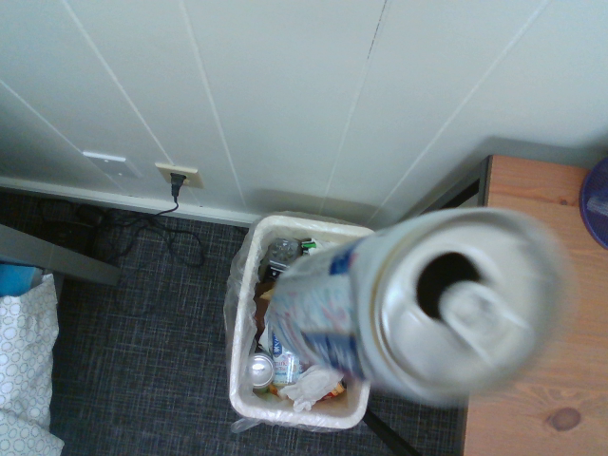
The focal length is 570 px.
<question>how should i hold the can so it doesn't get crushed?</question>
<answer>grip it gently around the sides, since thin metal dents easily, and keep it upright in case there's liquid left.</answer>
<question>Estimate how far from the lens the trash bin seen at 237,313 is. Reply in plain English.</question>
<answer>The trash bin seen at 237,313 lies at roughly 93.6 cm from the camera.</answer>
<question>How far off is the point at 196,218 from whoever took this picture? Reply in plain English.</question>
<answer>The point at 196,218 has a depth from the camera of 136.1 cm.</answer>
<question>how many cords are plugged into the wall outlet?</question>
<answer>just one</answer>
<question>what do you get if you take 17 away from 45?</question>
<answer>45 minus 17 is 28.</answer>
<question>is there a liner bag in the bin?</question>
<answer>yes, a clear plastic bag is hanging over its edges.</answer>
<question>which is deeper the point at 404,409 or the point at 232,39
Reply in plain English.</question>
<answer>When the point at 404,409 and the point at 232,39 are compared by camera distance, the farther is the point at 404,409.</answer>
